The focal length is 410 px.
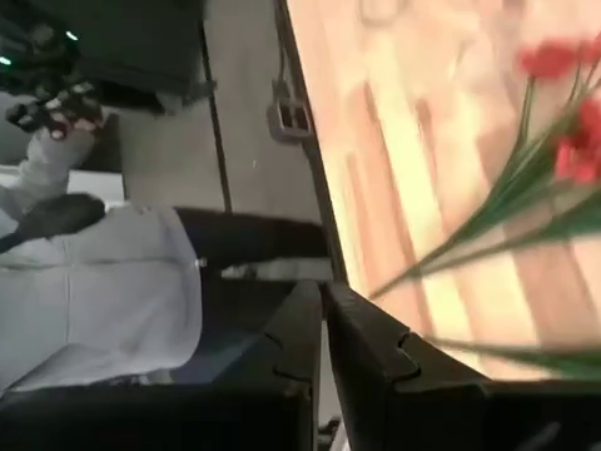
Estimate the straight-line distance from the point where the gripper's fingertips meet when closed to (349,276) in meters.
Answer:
0.366

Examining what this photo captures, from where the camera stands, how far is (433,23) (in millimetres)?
394

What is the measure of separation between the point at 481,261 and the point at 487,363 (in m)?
0.088

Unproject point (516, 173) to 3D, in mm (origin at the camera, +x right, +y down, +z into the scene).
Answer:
(175, -42, 334)

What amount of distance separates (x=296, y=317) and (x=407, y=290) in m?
0.352

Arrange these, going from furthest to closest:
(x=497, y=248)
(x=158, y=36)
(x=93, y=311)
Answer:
(x=158, y=36), (x=93, y=311), (x=497, y=248)

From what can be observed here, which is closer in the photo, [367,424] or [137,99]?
[367,424]

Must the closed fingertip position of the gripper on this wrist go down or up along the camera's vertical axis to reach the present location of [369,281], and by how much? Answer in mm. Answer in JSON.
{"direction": "down", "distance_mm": 42}

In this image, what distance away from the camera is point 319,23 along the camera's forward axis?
51.4 cm

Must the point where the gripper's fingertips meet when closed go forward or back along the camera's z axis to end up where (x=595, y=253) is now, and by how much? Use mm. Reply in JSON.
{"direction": "forward", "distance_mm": 185}

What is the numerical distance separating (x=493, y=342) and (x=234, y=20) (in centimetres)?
215.7

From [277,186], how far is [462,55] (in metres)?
1.458

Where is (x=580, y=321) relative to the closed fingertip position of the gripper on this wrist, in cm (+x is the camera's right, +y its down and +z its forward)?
(19.7, 5.1, 19.0)

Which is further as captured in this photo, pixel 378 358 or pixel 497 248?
pixel 497 248

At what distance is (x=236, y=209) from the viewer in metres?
2.071

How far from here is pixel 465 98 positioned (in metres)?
0.369

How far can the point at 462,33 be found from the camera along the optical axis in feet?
1.220

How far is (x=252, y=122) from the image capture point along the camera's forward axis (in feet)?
6.446

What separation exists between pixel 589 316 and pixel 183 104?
2.578 m

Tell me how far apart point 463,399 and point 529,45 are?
370 millimetres

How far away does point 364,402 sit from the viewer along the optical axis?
7.2 cm

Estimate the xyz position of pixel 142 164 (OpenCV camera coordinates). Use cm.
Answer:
(-121.4, -46.4, 307.7)

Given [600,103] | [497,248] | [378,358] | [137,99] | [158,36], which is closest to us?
[378,358]

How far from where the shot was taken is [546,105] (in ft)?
1.046

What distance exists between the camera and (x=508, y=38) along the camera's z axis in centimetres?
34.1

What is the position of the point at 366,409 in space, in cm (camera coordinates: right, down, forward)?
(1.1, 3.2, 7.1)

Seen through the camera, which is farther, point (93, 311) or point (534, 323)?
point (93, 311)
